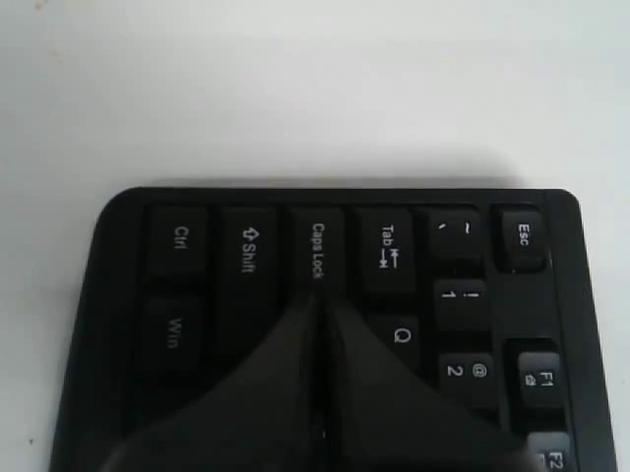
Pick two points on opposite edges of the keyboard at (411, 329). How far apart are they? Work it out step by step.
Actual size: about 14.2 cm
Edges: (75, 329), (597, 329)
Size in pixels = 597 - 75 = 522 px
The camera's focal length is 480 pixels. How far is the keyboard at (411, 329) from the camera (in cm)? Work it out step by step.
Depth = focal length * actual size / size in pixels = 480 * 14.2 / 522 = 13.1 cm
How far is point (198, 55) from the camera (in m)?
0.169
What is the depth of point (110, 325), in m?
0.130
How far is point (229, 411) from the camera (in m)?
0.064
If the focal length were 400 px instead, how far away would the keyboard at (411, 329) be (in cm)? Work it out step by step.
Depth = focal length * actual size / size in pixels = 400 * 14.2 / 522 = 10.9 cm
